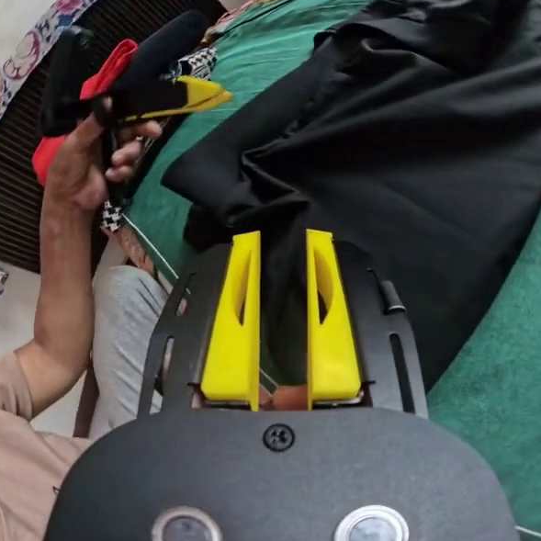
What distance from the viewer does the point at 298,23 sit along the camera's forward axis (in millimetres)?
589

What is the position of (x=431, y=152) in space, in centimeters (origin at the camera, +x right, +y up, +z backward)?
(19.7, 14.0, -25.7)

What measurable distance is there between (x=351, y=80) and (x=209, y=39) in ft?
3.234

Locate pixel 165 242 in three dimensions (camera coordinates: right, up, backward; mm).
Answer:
(-230, 59, -542)

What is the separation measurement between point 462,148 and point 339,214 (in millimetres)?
179

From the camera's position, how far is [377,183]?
0.290 m

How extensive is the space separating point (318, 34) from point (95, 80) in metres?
0.601

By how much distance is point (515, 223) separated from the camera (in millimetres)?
194

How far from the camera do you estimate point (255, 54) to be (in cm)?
64.1

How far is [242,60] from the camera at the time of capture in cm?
67.4

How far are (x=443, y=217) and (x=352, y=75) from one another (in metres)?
0.293

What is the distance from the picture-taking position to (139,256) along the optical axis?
61.2cm

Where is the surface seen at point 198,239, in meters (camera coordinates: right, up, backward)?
(-0.131, 0.056, -0.461)

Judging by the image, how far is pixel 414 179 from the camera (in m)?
0.268

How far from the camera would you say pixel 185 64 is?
611 mm

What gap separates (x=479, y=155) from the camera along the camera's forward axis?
0.746ft
